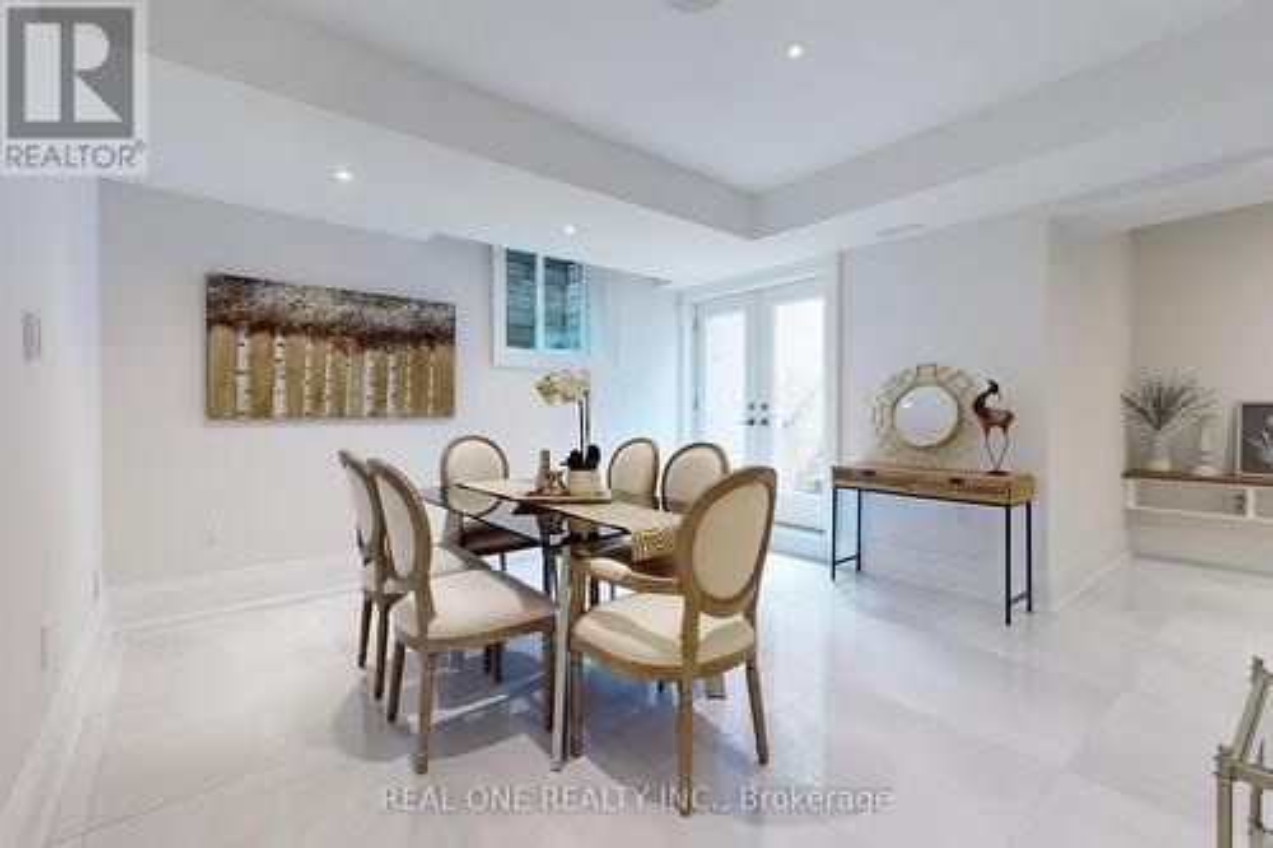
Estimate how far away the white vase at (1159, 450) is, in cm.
419.5
